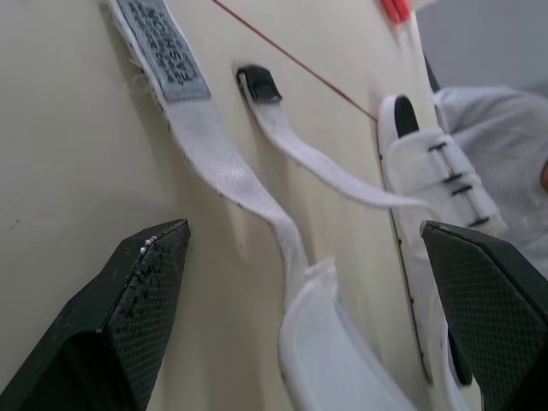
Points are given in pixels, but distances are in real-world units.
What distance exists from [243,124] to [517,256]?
0.105 meters

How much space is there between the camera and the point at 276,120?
153mm

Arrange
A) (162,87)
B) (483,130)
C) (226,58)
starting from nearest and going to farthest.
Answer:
(162,87)
(226,58)
(483,130)

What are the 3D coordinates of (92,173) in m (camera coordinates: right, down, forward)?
(-0.047, -0.008, 0.086)

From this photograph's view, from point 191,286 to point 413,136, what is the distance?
9.12 inches

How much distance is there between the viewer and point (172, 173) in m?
0.104

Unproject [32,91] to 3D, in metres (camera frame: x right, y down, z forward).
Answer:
(-0.058, -0.027, 0.079)

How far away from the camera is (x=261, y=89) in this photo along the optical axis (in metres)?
0.146

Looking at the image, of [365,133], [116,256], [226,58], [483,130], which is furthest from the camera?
[483,130]

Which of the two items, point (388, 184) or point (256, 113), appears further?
point (388, 184)

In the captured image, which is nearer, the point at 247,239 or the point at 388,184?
the point at 247,239

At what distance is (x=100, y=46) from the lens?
0.095 m

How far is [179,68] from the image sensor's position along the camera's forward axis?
0.341 feet

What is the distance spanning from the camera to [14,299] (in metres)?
0.067

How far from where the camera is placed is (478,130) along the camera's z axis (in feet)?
2.832

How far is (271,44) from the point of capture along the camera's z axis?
0.174 meters

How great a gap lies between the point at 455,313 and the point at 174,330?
0.238 ft

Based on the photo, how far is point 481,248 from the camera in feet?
0.240

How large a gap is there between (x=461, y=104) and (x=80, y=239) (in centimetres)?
102.9

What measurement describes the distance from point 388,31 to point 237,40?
366 millimetres

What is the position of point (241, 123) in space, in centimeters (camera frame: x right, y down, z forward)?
(-1.4, -3.3, 13.8)

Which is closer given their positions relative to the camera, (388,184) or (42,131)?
(42,131)
